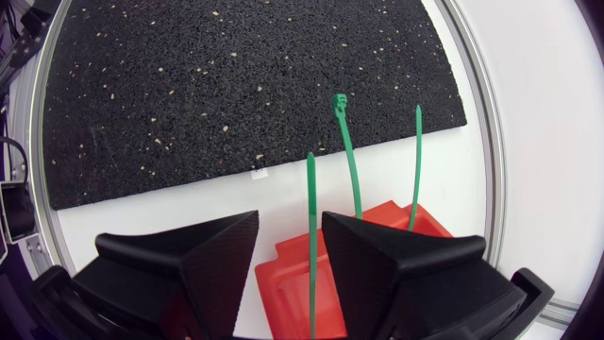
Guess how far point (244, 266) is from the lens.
Depth: 0.089 m.
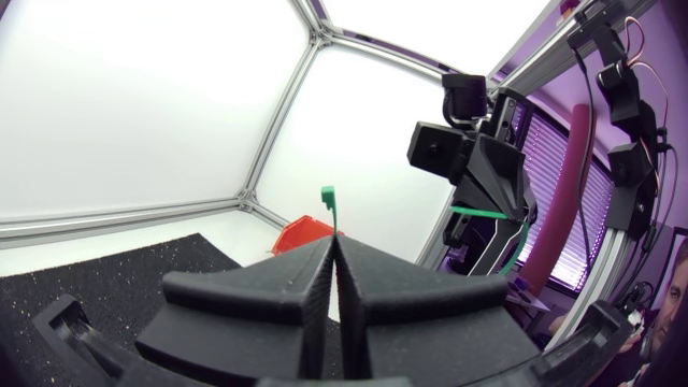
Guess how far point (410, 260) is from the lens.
Depth: 0.816 m.
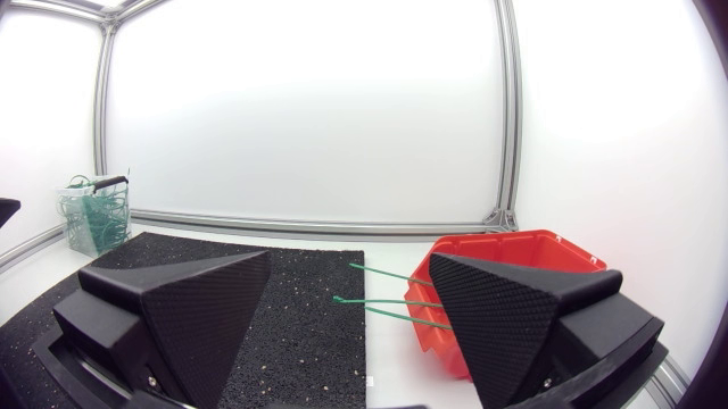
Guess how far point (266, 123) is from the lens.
Depth: 0.597 m.
